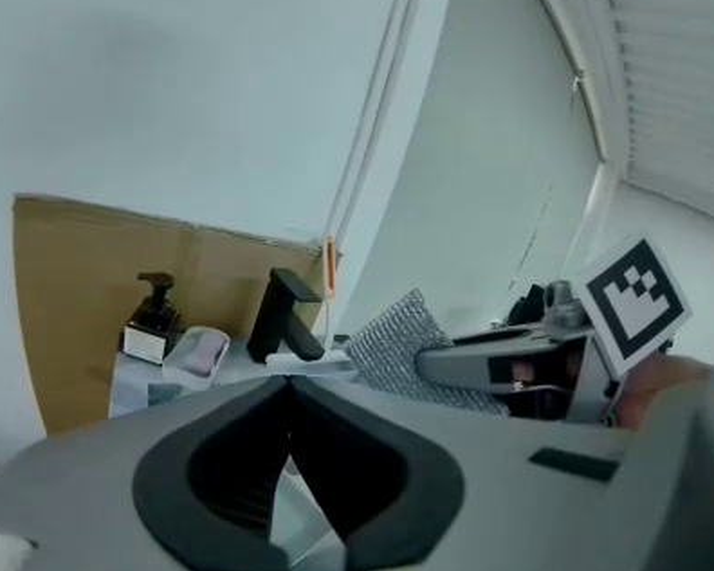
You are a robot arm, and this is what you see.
From where the picture was taken, the surface at (377, 143) is about 520 millimeters away.
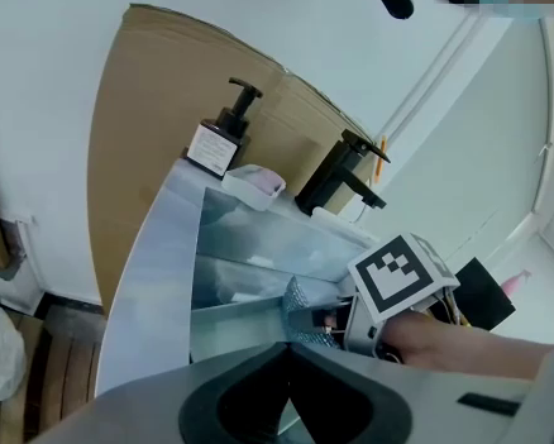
From where the picture was taken, the surface at (333, 143) is about 399 millimeters away.
